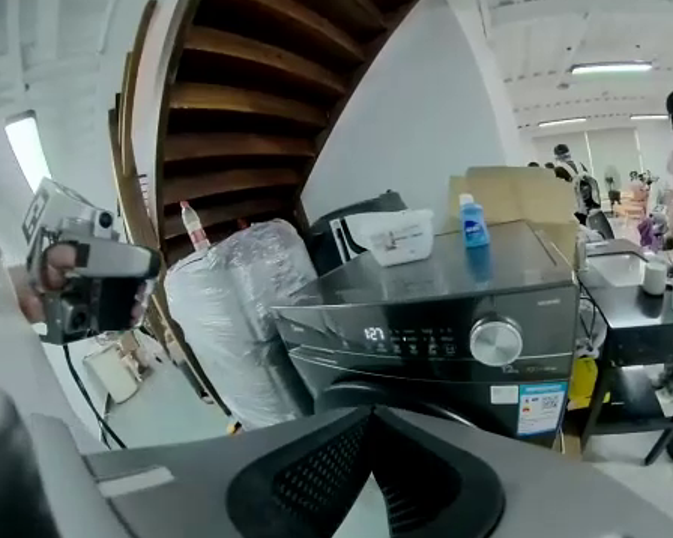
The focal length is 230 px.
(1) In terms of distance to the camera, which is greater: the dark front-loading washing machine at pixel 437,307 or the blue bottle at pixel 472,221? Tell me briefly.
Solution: Looks like the blue bottle.
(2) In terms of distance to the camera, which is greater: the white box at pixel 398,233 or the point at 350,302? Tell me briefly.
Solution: Looks like the white box at pixel 398,233.
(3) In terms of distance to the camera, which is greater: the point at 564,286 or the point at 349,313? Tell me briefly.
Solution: Looks like the point at 349,313.
